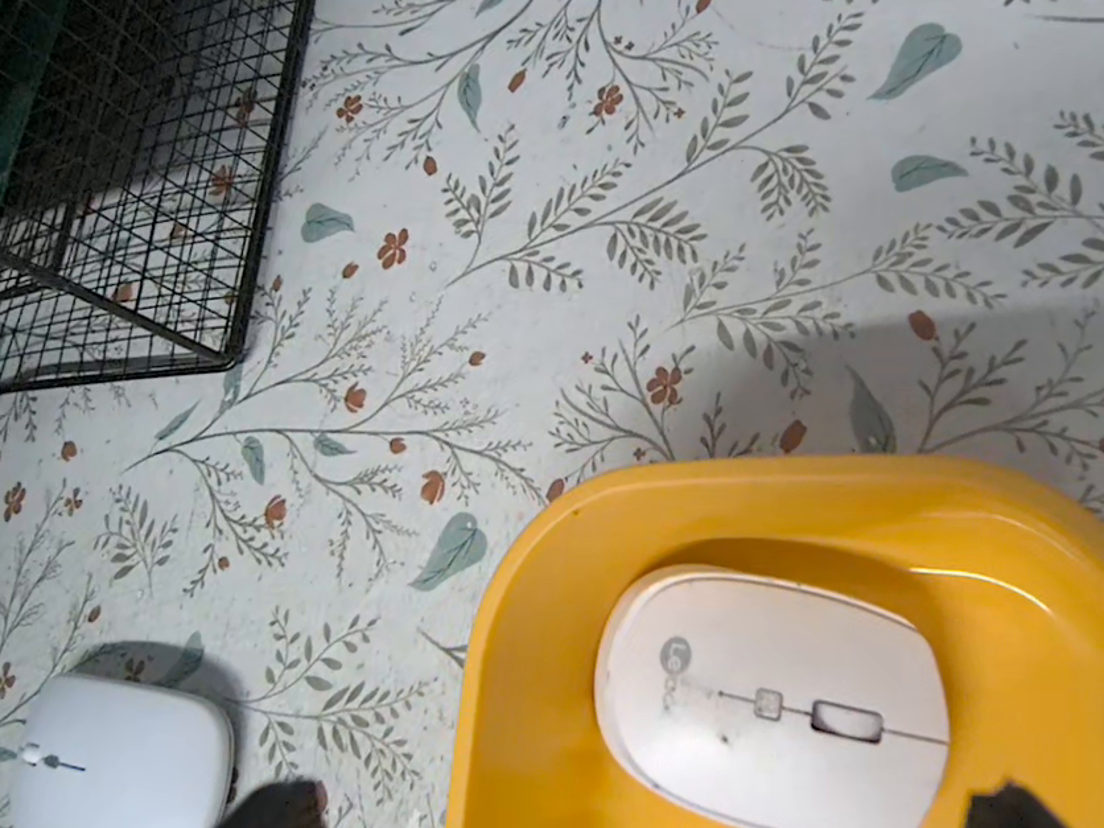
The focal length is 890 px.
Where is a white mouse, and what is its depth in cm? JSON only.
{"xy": [770, 691], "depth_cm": 22.5}
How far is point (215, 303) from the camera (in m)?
0.408
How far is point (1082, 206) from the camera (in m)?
0.260
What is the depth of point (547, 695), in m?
0.243
